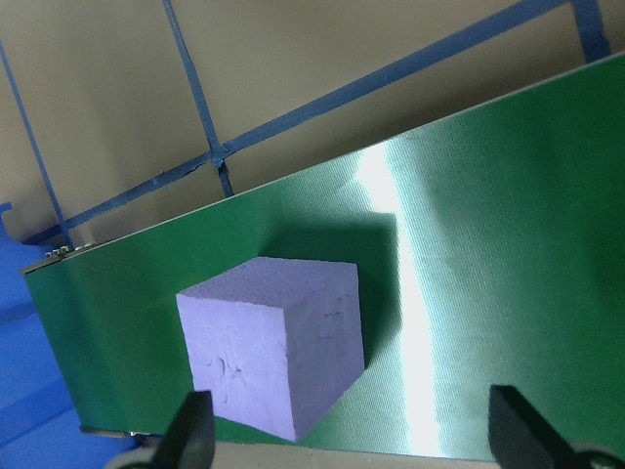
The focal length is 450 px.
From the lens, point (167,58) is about 34 cm away.
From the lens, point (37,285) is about 37 cm away.
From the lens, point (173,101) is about 35 cm away.
